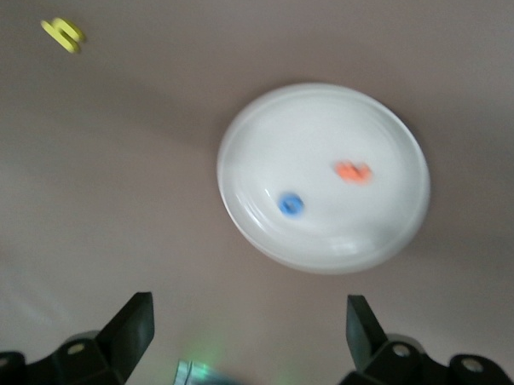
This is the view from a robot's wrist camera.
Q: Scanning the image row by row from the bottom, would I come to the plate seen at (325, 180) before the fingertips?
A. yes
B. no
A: B
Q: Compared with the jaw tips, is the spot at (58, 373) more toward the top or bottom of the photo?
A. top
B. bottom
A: B
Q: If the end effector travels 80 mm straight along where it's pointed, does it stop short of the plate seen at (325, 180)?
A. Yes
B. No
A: A
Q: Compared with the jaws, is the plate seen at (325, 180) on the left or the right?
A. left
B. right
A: B
